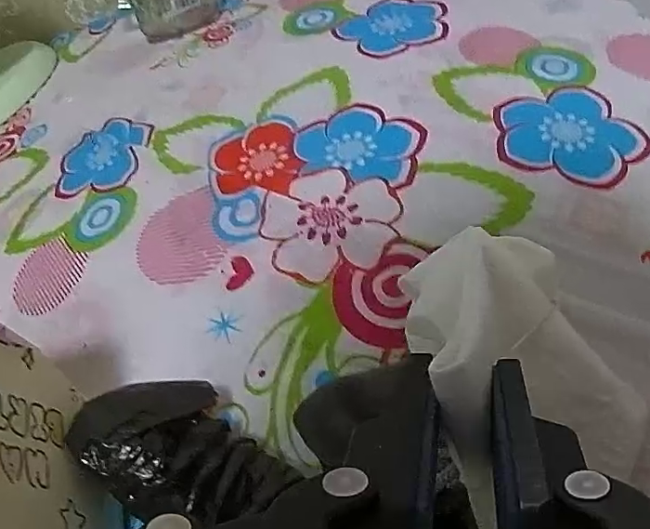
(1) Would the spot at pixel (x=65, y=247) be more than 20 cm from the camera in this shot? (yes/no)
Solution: yes
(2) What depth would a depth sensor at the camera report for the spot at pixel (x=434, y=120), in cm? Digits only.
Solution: 29.8
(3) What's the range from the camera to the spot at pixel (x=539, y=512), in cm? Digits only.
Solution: 7.0
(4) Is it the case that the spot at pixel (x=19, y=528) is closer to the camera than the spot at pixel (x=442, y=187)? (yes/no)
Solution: yes
